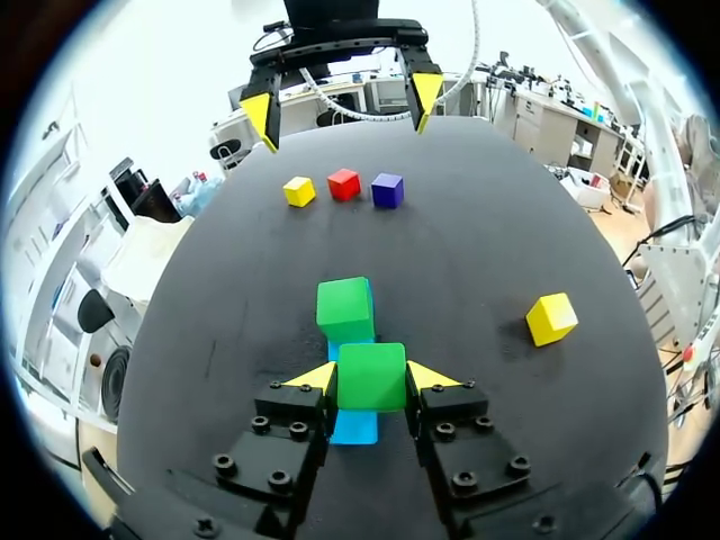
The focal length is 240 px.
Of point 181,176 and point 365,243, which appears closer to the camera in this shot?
point 365,243

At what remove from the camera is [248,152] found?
1772 millimetres

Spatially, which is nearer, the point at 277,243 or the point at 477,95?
the point at 277,243

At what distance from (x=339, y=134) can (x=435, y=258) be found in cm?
45.2

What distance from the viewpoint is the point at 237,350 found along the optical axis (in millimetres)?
191

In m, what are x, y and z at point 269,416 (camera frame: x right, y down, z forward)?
(-0.035, 0.049, 0.065)

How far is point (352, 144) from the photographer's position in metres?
0.44

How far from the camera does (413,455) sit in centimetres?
12.6

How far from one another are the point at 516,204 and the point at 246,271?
0.36 m

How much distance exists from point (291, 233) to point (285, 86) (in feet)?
9.54

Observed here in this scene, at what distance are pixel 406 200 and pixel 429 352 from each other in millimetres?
196

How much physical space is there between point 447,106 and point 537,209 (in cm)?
274.7

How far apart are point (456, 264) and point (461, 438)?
18.4cm

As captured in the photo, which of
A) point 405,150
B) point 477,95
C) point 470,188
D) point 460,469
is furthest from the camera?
point 477,95

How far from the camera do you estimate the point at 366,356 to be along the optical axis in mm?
104

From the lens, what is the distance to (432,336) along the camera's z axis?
0.18 metres

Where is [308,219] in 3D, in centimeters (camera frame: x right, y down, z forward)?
(-8.0, -7.2, 29.4)

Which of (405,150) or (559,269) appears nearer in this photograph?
(559,269)

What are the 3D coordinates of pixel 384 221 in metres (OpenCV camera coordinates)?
(0.016, -0.063, 0.272)

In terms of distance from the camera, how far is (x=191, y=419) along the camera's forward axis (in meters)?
0.15

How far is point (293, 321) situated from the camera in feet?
0.67

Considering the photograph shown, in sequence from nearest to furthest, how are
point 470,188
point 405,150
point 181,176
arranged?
point 470,188 < point 405,150 < point 181,176

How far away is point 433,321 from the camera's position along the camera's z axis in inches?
7.42
